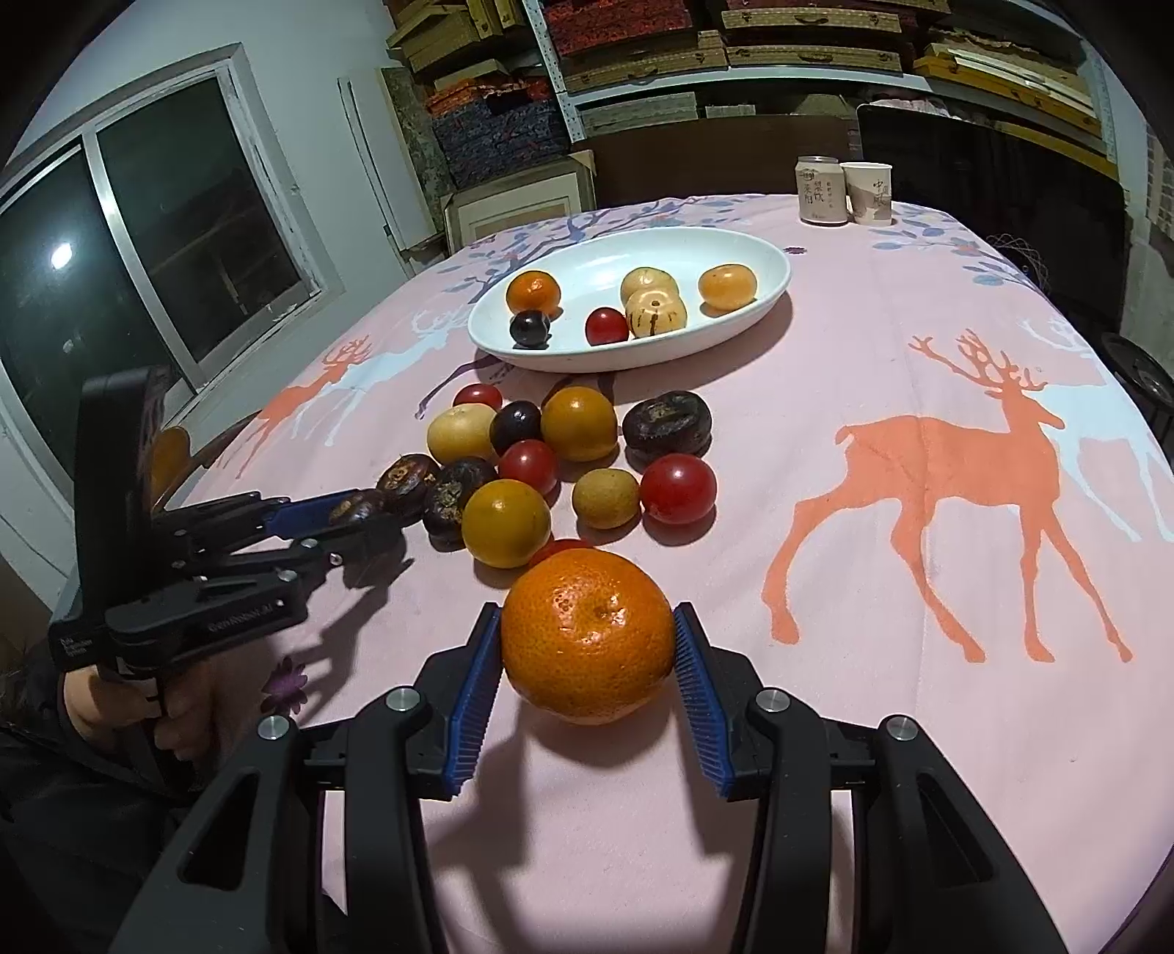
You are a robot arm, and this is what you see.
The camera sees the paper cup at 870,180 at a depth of 37 centimeters.
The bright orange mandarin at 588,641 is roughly 4 centimeters across.
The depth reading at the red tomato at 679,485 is 17 centimeters.
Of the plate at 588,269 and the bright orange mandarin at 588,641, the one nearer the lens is the bright orange mandarin.
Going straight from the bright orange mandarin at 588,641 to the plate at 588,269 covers 40 centimeters.
